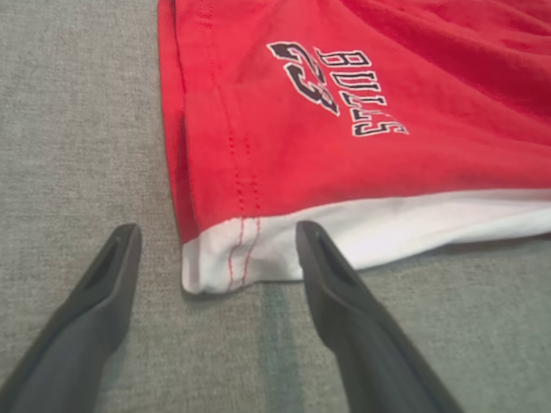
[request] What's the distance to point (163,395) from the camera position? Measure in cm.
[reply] About 10.0 cm
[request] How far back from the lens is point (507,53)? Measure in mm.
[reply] About 210 mm
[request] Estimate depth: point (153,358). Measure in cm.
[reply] About 10.2 cm
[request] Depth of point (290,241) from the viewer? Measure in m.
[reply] About 0.127 m
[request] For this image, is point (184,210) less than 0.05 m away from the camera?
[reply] No
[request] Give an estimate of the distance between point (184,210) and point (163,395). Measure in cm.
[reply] About 5.5 cm
